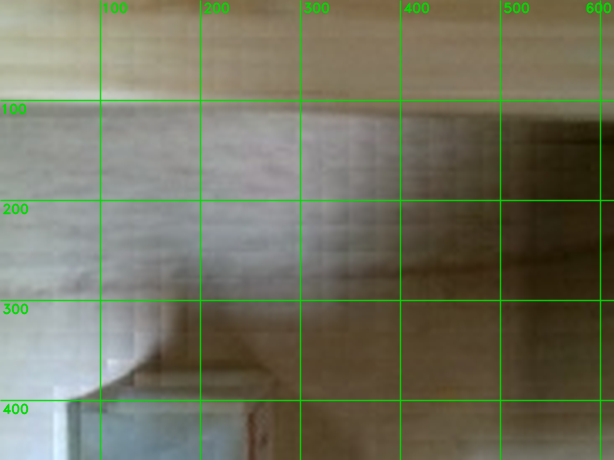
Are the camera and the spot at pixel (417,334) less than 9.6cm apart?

no

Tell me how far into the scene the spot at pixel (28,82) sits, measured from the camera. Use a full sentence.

The distance from the camera to the spot at pixel (28,82) is 11cm.

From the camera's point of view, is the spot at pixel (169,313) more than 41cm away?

no

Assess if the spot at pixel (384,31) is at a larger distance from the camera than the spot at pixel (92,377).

no

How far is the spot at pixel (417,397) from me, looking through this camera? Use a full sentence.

The image puts the spot at pixel (417,397) at a depth of 20cm.

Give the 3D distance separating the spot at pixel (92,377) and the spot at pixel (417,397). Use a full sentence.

Measured point to point, the spot at pixel (92,377) and the spot at pixel (417,397) are 6cm apart.

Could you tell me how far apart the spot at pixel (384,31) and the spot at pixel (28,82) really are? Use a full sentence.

The direct distance between the spot at pixel (384,31) and the spot at pixel (28,82) works out to 4cm.

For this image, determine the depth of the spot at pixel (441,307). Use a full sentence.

The distance from the camera to the spot at pixel (441,307) is 20cm.

